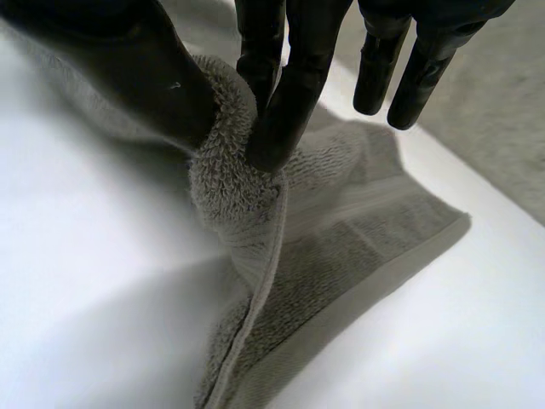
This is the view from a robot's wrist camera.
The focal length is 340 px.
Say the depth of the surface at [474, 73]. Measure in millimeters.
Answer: ~584 millimeters.
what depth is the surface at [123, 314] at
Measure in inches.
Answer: ~9.1 inches.
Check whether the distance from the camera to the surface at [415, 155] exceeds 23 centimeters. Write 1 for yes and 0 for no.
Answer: 1
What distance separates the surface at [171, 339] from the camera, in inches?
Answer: ~9.1 inches.
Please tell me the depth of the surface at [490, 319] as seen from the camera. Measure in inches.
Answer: ~12.7 inches.
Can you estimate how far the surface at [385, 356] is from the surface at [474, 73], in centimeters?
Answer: ~54.4 centimeters.
